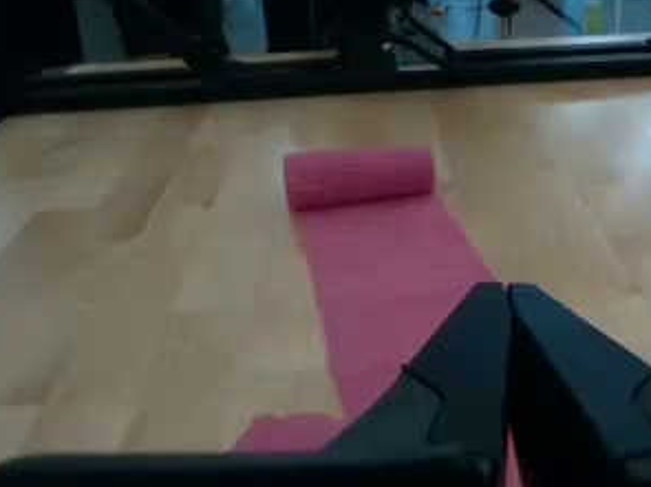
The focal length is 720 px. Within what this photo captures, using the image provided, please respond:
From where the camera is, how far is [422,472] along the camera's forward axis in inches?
1.40

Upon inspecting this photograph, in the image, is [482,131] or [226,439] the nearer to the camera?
[226,439]

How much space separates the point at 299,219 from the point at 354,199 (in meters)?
0.04

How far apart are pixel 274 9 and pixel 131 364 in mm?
849

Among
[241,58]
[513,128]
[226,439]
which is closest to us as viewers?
[226,439]

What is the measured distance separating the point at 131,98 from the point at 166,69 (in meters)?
0.06

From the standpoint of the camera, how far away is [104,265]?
0.47m

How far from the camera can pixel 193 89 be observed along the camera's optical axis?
2.427 feet

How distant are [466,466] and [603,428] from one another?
3.1 cm

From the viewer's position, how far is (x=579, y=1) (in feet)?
13.56

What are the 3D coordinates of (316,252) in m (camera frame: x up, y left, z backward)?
(-0.005, 0.003, -0.451)

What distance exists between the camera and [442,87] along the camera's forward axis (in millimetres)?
716

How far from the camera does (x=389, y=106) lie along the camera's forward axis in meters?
0.68

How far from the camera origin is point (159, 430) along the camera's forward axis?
0.33m

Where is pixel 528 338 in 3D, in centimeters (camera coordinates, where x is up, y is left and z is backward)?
(-1.1, -2.4, -8.3)

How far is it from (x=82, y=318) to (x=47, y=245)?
0.336ft

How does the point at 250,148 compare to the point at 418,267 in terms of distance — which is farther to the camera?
the point at 250,148

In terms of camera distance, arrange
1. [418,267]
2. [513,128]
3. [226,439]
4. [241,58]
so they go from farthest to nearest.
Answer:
1. [241,58]
2. [513,128]
3. [418,267]
4. [226,439]

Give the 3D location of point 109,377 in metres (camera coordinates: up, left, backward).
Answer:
(-0.063, 0.101, -0.367)

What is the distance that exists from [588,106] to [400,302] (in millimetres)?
349

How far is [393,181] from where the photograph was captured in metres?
0.49

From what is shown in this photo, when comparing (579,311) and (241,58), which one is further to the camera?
(241,58)

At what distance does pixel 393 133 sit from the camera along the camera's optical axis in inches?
24.24
